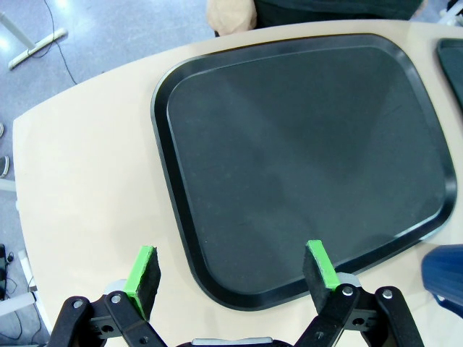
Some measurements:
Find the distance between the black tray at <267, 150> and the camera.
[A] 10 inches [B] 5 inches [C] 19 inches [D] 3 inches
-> [A]
